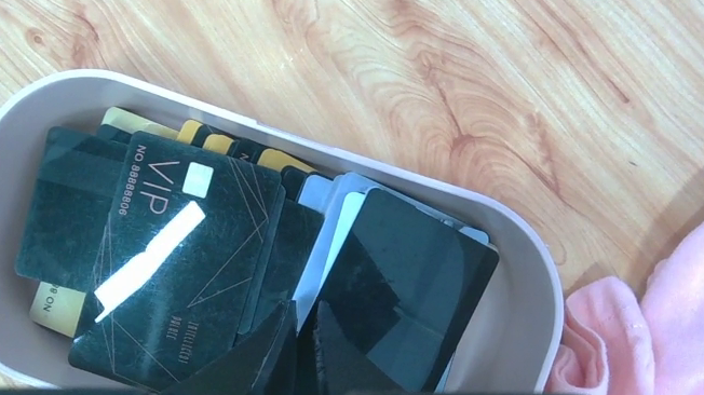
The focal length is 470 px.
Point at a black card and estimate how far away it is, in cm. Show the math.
Pixel: (199, 196)
Endpoints: (102, 247), (247, 290)
Size in pixels = sqrt((247 - 102)^2 + (290 - 247)^2) = 151 px
Actual size: about 5.3 cm
Depth = focal length * actual size / size in pixels = 470 * 5.3 / 151 = 16.5 cm
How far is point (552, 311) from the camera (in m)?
0.138
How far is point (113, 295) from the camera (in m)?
0.161
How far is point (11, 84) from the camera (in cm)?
19.0
